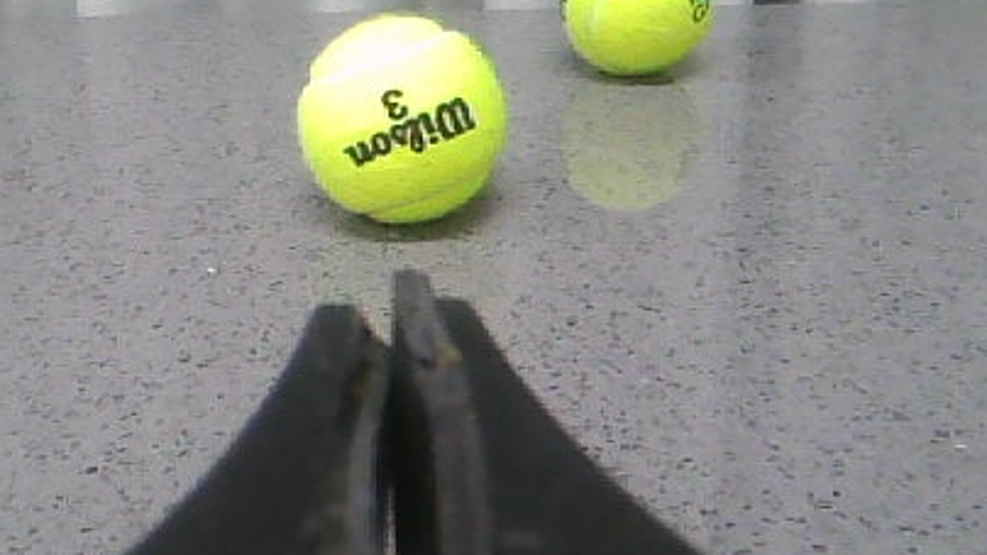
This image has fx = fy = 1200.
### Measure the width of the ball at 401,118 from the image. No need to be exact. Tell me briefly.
Edge to edge, the ball at 401,118 spans 6 cm.

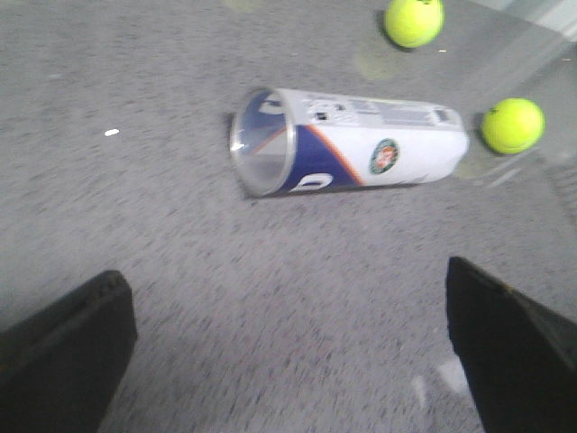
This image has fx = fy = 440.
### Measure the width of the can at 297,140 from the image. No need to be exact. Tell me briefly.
Edge to edge, the can at 297,140 spans 7 cm.

